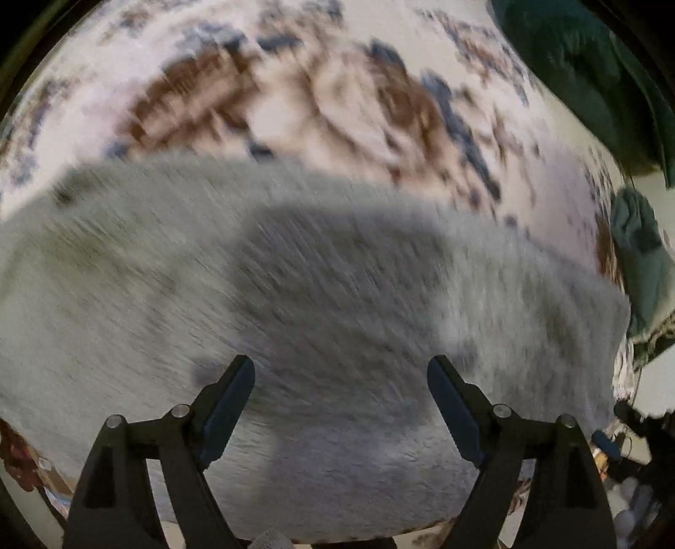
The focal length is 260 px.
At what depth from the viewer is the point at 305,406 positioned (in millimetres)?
136

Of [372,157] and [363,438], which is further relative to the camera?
[372,157]

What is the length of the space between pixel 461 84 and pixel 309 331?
305mm

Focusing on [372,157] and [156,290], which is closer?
[156,290]

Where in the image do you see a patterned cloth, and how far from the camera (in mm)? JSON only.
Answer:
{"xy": [236, 97], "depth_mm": 159}

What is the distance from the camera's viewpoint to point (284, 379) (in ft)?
0.46

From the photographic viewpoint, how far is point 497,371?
0.526 ft

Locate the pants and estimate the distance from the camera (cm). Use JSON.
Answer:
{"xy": [321, 287], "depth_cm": 14.9}

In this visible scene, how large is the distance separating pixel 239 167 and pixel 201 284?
3.24 inches

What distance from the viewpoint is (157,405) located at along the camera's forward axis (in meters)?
0.12

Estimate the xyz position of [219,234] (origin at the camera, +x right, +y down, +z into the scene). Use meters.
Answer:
(-0.076, -0.032, 0.149)

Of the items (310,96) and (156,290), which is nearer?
(156,290)

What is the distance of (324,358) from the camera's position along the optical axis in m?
0.14

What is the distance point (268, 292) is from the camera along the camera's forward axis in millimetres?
145

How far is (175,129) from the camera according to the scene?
5.87 inches

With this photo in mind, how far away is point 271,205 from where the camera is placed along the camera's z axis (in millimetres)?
154

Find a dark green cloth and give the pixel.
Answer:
(591, 72)

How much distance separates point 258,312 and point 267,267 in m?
0.03

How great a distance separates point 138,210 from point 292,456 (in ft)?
0.65

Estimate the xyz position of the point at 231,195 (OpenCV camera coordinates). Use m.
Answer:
(-0.071, -0.059, 0.151)
